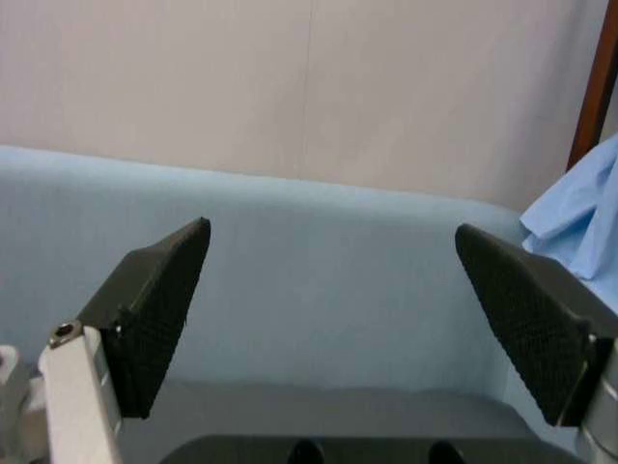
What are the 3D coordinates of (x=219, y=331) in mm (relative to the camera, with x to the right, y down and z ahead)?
(-207, 176, 751)

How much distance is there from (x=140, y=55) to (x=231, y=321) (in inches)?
19.35

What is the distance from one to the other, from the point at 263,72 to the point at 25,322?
71.8cm

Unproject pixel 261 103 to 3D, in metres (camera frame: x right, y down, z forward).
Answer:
(-0.105, -0.225, 0.732)

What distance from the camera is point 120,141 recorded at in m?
0.73

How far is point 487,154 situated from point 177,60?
0.76m

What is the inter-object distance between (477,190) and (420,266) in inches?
8.72

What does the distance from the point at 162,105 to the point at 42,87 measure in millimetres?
253

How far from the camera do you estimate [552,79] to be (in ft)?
2.54

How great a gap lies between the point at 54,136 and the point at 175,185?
0.29 meters

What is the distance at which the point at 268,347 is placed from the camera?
0.76 metres

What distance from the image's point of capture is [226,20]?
27.18 inches

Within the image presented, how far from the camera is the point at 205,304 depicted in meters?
0.74

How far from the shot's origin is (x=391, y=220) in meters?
0.73

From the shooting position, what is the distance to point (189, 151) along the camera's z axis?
743mm

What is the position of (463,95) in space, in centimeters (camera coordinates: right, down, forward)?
(38.4, -25.2, 76.3)

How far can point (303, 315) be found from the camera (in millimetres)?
748

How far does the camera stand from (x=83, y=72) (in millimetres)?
685
